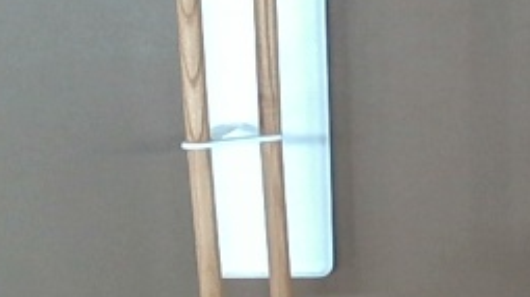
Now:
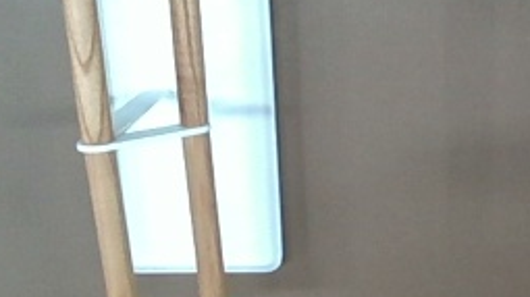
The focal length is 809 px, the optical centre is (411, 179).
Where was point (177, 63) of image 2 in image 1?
[259, 84]
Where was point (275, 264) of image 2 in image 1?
[326, 270]
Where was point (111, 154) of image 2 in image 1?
[207, 151]
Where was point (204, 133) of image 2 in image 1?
[278, 141]
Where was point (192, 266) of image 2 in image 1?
[261, 264]
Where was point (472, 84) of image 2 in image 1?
[491, 117]
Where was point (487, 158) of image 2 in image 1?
[504, 180]
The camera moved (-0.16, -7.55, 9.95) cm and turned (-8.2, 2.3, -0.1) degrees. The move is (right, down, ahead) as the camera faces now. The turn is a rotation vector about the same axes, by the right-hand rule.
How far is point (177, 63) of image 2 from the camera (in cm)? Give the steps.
Match in image 1: (259, 84)
Lens distortion: small
Corrected for the turn = (259, 84) rotated by (8.2, -2.3, 0.1) degrees = (221, -38)
Shift in y = -38 - 63 = -101 px
Pixels from centre = -38 - 179 = -217 px
Depth = (focal length · move down - pixels from centre · move ahead) / shift = (809 · (-7.55) - (-217) · 9.95) / (-101) = (-6107.95 - (-2159.15)) / (-101) = -3948.8 / (-101) = 39.1 cm
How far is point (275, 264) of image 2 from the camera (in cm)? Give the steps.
Match in image 1: (326, 270)
Lens distortion: small
Corrected for the turn = (326, 270) rotated by (8.2, -2.3, 0.1) degrees = (293, 154)
Shift in y = 154 - 264 = -110 px
Pixels from centre = 154 - 179 = -25 px
Depth = (focal length · move down - pixels from centre · move ahead) / shift = (809 · (-7.55) - (-25) · 9.95) / (-110) = (-6107.95 - (-248.75)) / (-110) = -5859.2 / (-110) = 53.3 cm
